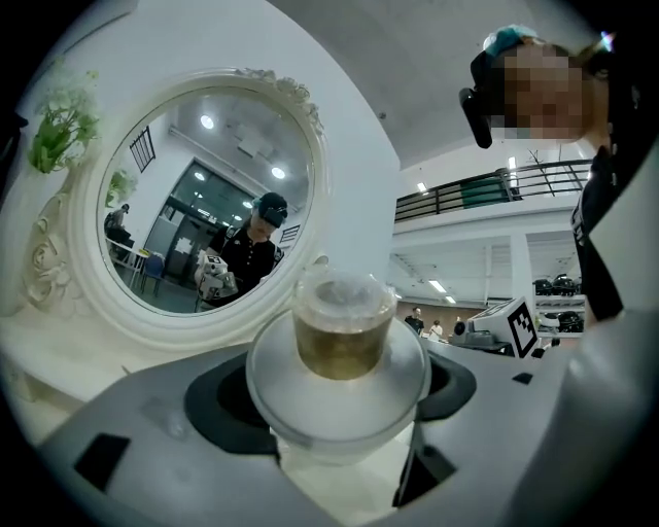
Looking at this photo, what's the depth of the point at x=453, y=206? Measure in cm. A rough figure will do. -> 233 centimetres
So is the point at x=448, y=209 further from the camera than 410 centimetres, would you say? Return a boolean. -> False
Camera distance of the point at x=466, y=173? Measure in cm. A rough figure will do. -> 238 centimetres
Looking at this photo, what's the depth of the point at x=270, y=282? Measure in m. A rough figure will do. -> 0.30 metres
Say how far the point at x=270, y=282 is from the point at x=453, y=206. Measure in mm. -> 3249 millimetres
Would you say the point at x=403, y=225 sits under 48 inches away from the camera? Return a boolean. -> False
